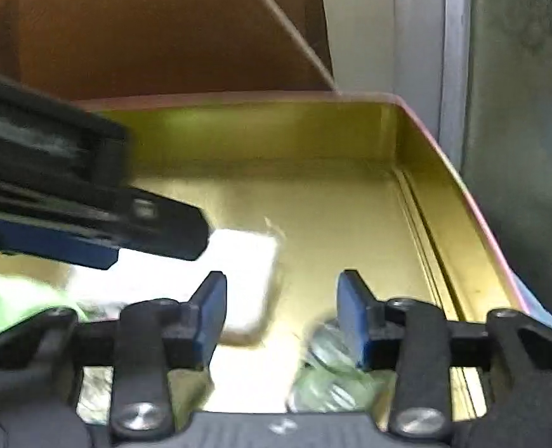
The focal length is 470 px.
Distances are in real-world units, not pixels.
How far is point [295, 59] located from point [384, 76]? No need to be exact. It comes to 13 cm.
Hey, which is nearer the camera, point [13, 397] or point [225, 234]? Point [13, 397] is nearer the lens.
Checking: how far is point [265, 353] from my camera right now? No need to be exact. That's 23 cm.
What is the distance between the camera and point [172, 40]? No need to be exact. Approximately 47 cm.
Compute the depth of point [384, 76] in camera coordinates. No need to be exact. It's roughly 57 cm from the lens.
